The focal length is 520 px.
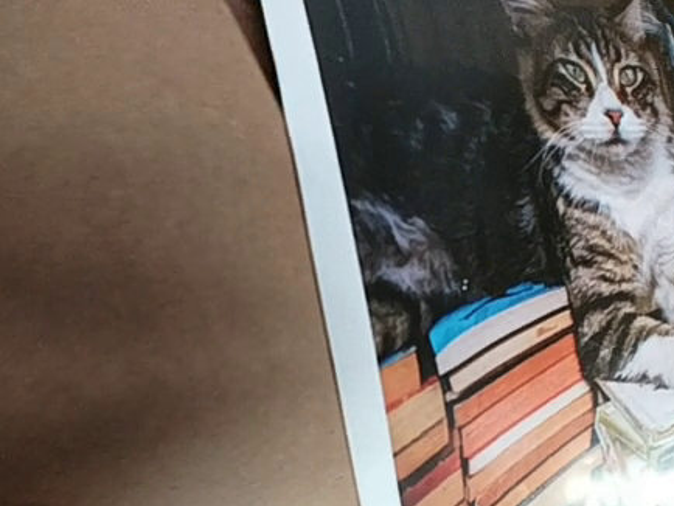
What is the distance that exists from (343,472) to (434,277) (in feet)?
0.226

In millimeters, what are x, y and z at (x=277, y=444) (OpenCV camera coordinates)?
(-15, 48, 124)

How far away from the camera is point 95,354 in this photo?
9.6cm

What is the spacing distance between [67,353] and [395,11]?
0.153 meters

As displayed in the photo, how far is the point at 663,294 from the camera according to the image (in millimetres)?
219

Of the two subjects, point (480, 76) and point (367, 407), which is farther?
point (480, 76)

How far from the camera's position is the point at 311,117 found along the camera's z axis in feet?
0.472

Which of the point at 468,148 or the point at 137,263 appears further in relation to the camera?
the point at 468,148

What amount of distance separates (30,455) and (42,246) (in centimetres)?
4.1

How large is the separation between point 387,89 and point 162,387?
117 millimetres

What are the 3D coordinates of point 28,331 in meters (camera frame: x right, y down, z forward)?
(-0.059, 0.014, 0.087)

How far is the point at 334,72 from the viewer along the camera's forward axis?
0.502ft

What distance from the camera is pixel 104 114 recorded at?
0.337 feet

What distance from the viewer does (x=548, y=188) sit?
0.210 meters

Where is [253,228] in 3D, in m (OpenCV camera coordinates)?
(-0.020, -0.006, 0.127)

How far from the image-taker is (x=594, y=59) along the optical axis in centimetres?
21.8

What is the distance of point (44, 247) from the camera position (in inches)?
3.57

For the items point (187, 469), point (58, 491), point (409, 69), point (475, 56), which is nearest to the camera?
point (58, 491)

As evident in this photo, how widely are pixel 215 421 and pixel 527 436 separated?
14.1 cm

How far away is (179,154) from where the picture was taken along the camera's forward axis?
0.376 feet

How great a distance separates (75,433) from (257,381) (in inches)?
1.81

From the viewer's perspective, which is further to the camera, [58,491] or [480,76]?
[480,76]

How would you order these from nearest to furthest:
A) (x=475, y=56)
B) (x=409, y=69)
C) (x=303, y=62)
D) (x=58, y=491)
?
1. (x=58, y=491)
2. (x=303, y=62)
3. (x=409, y=69)
4. (x=475, y=56)
